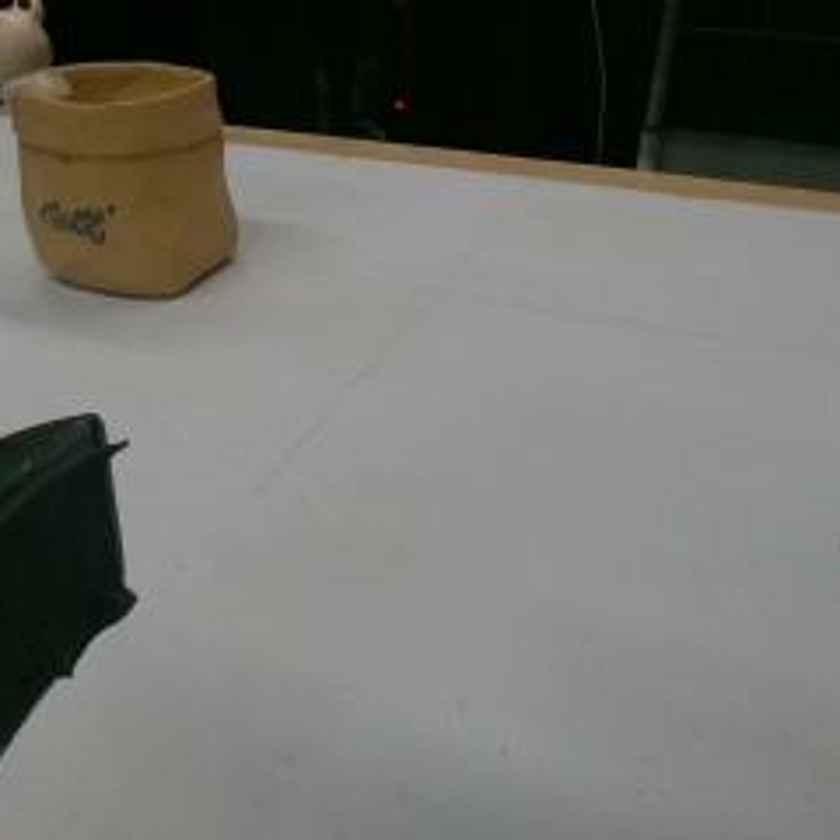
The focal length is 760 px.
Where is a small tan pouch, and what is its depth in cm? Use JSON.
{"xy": [124, 197], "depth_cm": 28.4}
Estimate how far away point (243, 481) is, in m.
0.216
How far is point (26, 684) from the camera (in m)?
0.071
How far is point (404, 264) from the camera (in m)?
0.334
